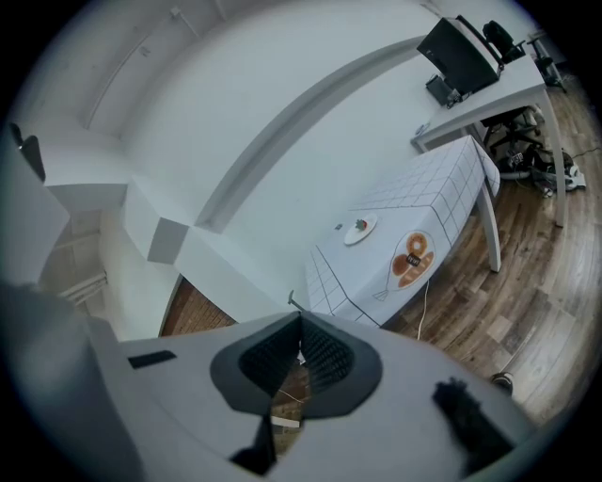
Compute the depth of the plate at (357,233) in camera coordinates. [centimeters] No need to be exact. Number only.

50

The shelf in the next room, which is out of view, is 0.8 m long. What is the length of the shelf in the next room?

0.8 m

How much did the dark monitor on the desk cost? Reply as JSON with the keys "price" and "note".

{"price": null, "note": "The price can't be told from the photo."}

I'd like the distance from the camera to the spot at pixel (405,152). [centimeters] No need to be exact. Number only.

80

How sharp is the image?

Somewhat soft, with blurry edges.

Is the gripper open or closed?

The gripper looks closed or nearly closed, with its fingertips close together.

